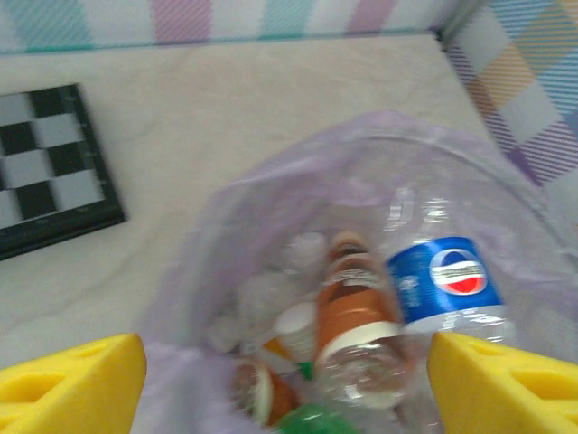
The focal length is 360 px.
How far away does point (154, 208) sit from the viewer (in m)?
0.447

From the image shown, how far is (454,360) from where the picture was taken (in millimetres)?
80

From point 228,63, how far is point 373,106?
0.253m

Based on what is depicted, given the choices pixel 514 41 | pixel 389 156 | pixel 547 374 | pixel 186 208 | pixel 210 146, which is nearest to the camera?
pixel 547 374

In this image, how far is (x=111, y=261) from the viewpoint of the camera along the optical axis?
1.346 ft

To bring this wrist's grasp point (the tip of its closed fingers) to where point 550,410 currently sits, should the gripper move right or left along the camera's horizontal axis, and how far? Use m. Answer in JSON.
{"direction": "right", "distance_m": 0.042}

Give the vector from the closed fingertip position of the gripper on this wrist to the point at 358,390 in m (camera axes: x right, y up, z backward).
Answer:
(0.044, -0.067, -0.117)

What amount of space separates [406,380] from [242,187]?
0.147 meters

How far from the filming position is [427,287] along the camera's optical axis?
19.9cm

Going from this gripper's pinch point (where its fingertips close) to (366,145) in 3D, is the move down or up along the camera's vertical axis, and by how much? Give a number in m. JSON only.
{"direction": "up", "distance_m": 0.077}

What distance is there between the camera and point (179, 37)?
558mm

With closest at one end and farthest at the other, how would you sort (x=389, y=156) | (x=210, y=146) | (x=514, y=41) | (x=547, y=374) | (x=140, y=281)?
(x=547, y=374), (x=389, y=156), (x=140, y=281), (x=210, y=146), (x=514, y=41)

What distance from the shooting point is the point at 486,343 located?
0.082 metres

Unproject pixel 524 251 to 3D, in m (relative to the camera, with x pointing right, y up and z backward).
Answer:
(0.164, -0.023, -0.239)

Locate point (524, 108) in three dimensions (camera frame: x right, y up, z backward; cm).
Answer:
(45.7, 20.9, -66.6)

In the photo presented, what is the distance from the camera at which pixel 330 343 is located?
0.709 ft

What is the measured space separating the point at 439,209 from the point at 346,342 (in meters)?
0.105

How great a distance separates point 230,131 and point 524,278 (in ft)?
1.325

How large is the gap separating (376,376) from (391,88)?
1.833ft

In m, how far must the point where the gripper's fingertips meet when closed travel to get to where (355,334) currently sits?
0.129

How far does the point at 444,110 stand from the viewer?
652mm

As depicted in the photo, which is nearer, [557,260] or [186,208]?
[557,260]

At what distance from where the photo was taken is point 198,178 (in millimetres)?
477

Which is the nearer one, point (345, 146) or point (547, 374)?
point (547, 374)

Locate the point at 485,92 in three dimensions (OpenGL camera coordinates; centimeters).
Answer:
(41.9, 26.1, -73.1)

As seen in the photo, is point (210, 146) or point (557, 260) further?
point (210, 146)

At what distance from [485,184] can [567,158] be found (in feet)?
1.756
